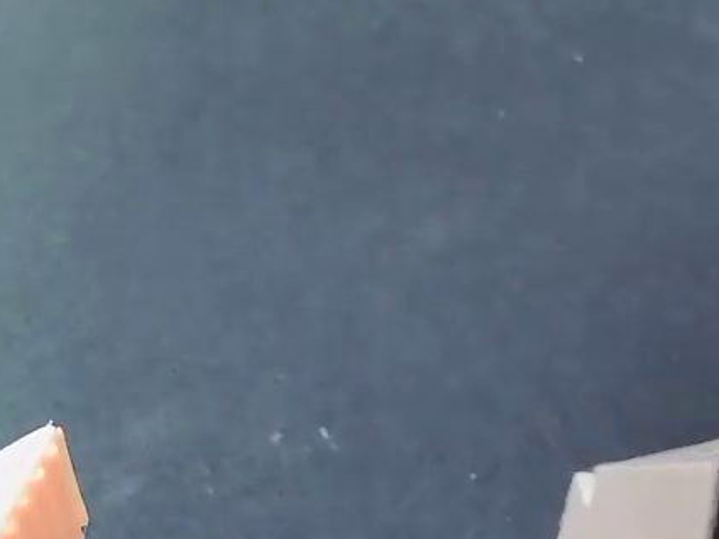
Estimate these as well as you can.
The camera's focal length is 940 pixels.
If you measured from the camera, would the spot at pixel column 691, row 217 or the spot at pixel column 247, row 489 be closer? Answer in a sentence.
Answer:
It's the spot at pixel column 247, row 489.
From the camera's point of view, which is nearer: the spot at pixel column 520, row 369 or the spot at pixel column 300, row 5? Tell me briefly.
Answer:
Should be the spot at pixel column 520, row 369.
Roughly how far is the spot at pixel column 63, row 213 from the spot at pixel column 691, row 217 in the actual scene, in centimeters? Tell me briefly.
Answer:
Roughly 30.6 cm in a straight line.
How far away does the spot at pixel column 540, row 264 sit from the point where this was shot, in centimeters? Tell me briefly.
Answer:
Maybe 41.3 cm.
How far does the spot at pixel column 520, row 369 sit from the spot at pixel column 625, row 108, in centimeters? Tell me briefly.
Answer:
approx 16.1 cm
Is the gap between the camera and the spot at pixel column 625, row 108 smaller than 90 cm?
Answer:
yep
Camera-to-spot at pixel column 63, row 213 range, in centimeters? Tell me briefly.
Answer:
44.3 cm or so.
